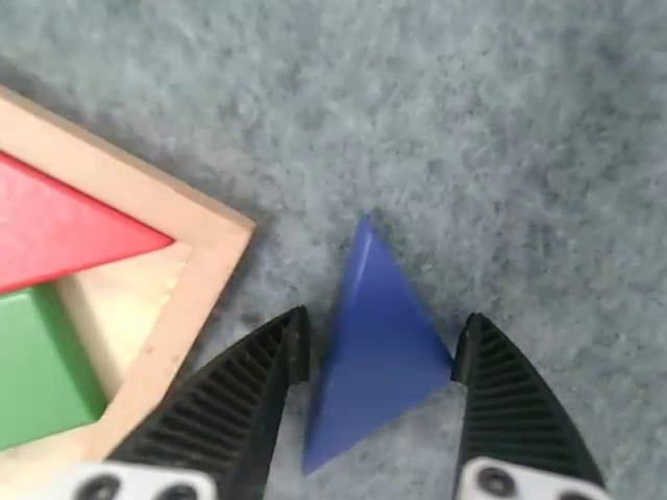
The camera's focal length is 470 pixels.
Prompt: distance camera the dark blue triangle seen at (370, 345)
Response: 4.8 inches

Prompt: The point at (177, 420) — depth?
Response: 3.4 inches

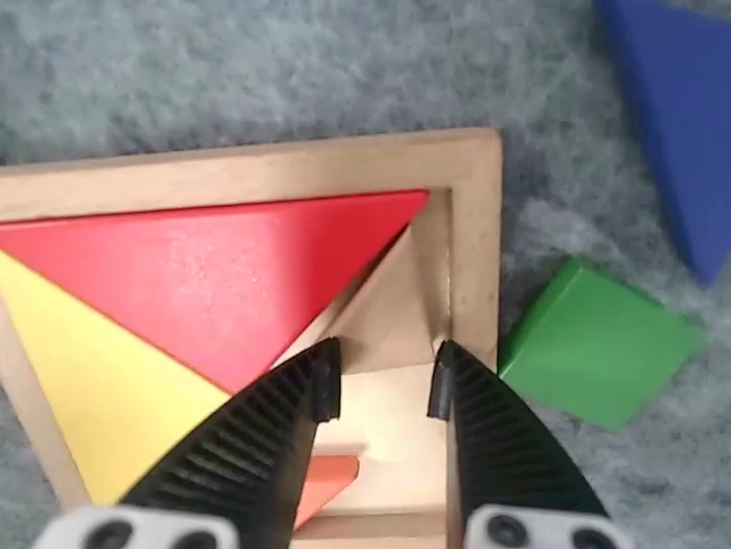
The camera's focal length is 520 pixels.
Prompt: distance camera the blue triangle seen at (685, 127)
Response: 3.8 inches

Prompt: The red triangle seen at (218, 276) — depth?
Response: 4.5 inches

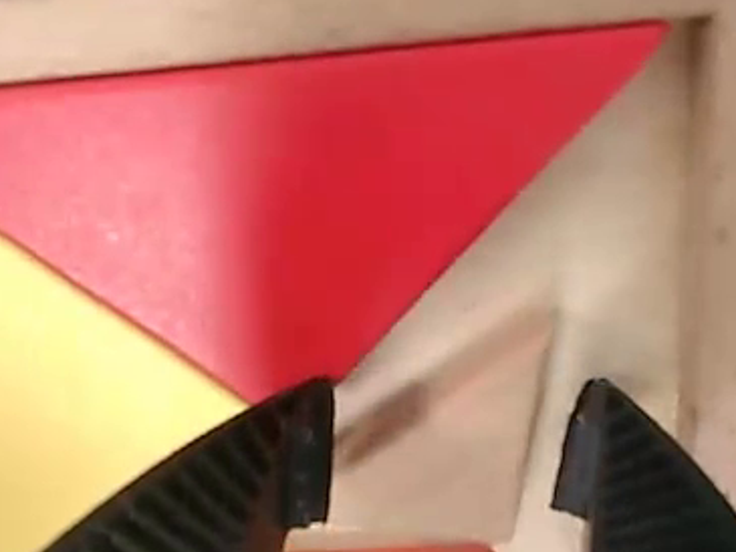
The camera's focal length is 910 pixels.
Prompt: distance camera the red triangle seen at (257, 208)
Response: 4.3 inches

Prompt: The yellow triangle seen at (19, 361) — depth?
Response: 4.7 inches

